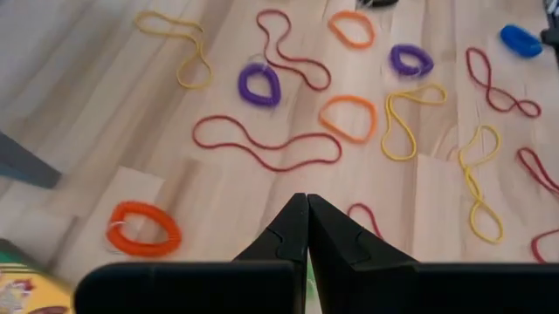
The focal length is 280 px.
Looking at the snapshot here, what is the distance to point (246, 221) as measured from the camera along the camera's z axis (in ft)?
0.806

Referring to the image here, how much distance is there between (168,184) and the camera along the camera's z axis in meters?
0.250

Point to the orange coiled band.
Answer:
[143, 228]

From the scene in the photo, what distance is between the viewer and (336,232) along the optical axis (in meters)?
0.073

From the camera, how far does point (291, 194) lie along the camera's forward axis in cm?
26.1

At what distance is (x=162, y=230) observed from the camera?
9.17 inches

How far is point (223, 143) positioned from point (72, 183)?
13.2 centimetres

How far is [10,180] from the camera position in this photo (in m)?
0.233

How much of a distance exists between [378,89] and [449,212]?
0.500 feet

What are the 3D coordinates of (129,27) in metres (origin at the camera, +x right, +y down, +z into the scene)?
(-0.172, -0.150, 0.317)

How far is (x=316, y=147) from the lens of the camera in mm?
285

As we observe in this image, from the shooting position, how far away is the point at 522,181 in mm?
301

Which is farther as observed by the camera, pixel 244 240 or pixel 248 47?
pixel 248 47

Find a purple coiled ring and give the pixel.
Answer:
[258, 84]

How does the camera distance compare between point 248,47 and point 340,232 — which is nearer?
point 340,232

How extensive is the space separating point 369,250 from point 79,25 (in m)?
0.385

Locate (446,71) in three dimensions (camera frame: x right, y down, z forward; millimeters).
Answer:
(209, -111, 355)

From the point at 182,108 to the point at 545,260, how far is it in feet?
1.248

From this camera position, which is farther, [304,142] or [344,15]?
[344,15]
